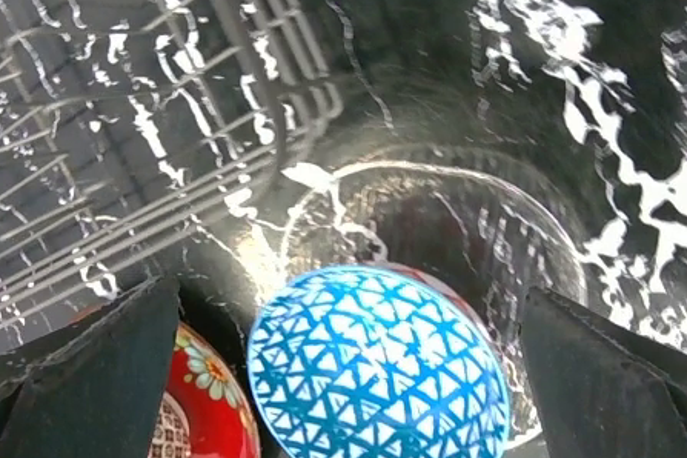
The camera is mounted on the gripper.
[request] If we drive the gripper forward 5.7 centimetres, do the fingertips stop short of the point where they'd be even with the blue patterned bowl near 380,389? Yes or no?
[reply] No
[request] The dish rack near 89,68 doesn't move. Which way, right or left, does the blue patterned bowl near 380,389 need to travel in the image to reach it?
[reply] Left
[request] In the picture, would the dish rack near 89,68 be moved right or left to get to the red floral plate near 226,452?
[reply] Right
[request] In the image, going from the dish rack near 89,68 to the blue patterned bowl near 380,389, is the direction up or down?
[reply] Down
